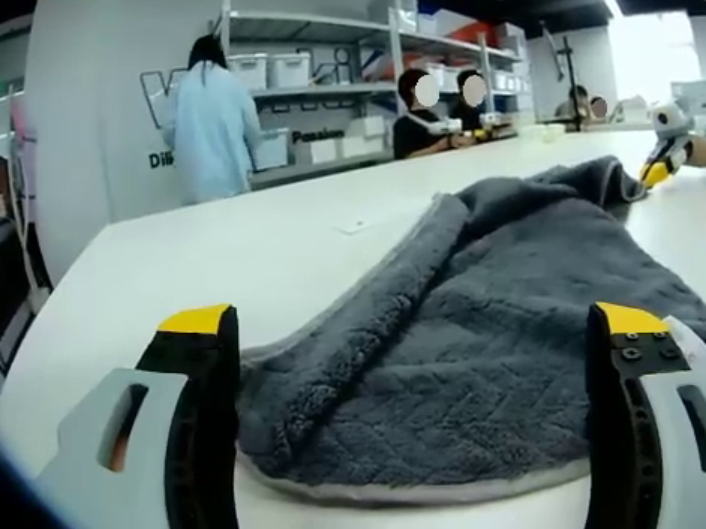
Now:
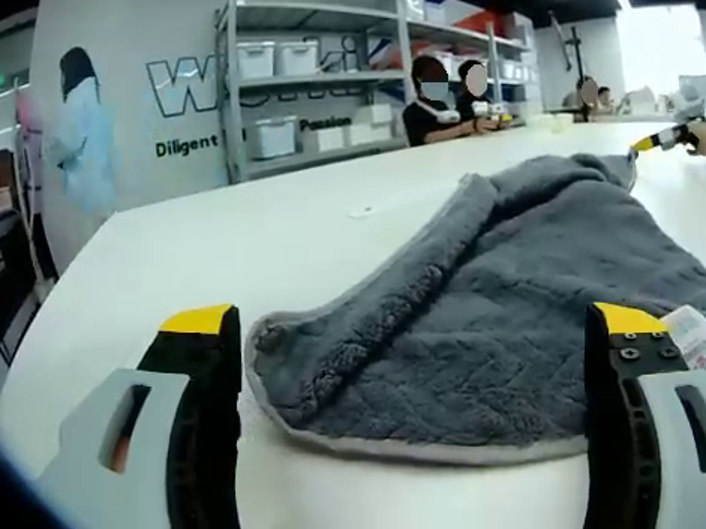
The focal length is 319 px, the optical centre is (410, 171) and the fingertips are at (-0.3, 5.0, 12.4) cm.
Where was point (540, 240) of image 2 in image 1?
[511, 260]
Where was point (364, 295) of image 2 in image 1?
[331, 327]
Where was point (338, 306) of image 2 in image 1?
[304, 337]
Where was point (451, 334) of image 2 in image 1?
[425, 366]
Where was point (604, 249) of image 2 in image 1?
[578, 268]
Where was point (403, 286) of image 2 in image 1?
[372, 319]
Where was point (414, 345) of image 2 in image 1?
[387, 380]
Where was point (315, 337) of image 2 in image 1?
[283, 374]
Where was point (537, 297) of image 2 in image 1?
[510, 319]
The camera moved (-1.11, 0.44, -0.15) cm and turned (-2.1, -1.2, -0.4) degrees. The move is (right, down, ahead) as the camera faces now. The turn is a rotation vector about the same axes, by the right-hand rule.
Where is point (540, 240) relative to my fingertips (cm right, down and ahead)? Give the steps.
Same point in image 1: (511, 260)
Lens distortion: too large to triangulate
Depth ≈ 25.5 cm
Right of the camera ≈ 11.2 cm
Down from the camera ≈ 5.9 cm
From the fingertips = (right, down, depth) − fingertips = (11.2, 5.9, 25.5) − (-0.3, 5.0, 12.4) = (11.5, 0.9, 13.1) cm
If I closed now, would that point be between the fingertips? no
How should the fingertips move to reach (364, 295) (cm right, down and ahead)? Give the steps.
Same point in image 1: (331, 327)
Lens distortion: too large to triangulate
Depth ≈ 18.0 cm
Right of the camera ≈ -2.7 cm
Down from the camera ≈ 7.5 cm
From the fingertips = (right, down, depth) − fingertips = (-2.7, 7.5, 18.0) − (-0.3, 5.0, 12.4) = (-2.4, 2.5, 5.6) cm
If I closed now, would that point be between the fingertips? no
